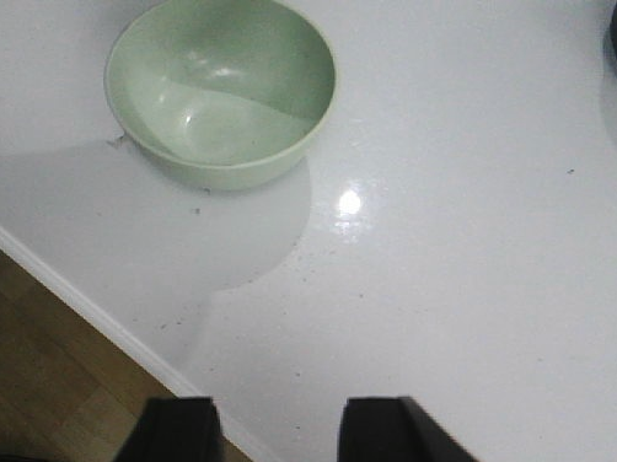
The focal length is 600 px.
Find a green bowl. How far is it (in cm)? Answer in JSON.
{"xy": [219, 85], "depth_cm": 40.6}
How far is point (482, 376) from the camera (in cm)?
33.8
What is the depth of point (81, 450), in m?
1.089
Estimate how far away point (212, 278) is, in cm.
35.9
